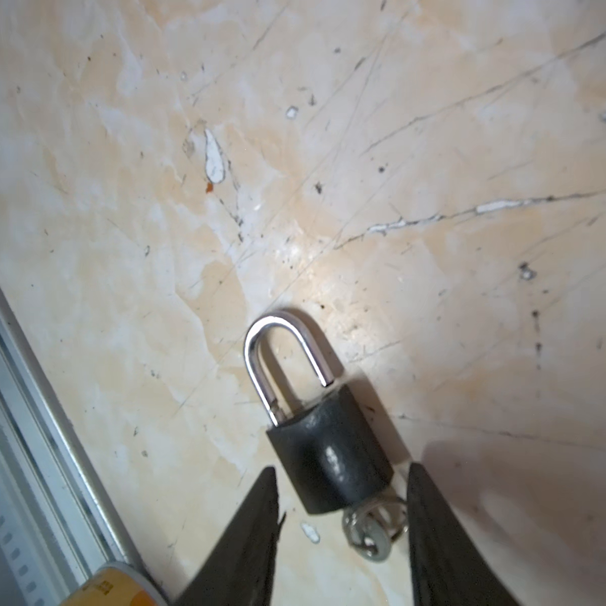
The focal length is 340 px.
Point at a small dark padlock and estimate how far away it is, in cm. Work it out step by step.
Pixel: (329, 451)
Endpoints: (267, 434), (349, 389)
Span in the image = sqrt((349 - 267)^2 + (434 - 389)^2) = 94 px
Real span ≈ 2.9 cm
Depth = focal length * real span / span in the image = 340 * 2.9 / 94 = 10.5 cm
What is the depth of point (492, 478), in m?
0.091
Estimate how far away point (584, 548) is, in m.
0.084
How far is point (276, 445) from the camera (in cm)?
10.5
